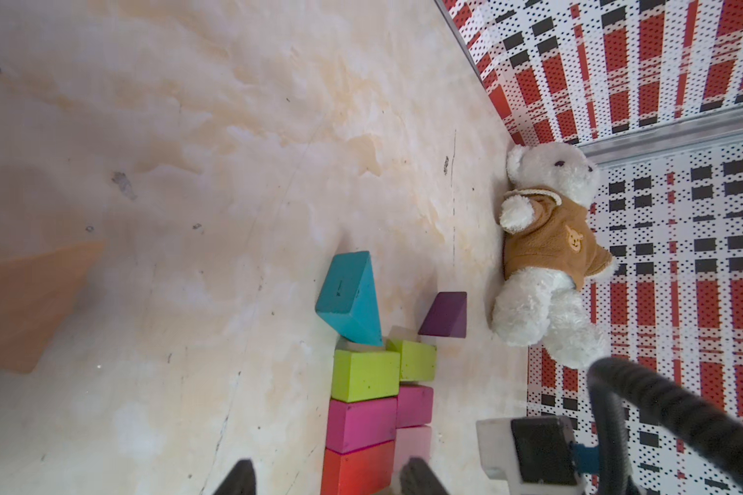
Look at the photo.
Between the teal triangle located at [349, 300] and the purple triangle located at [445, 316], the object deeper in the scene is the purple triangle.
Edge to edge, the purple triangle located at [445, 316] spans 3.5 cm.
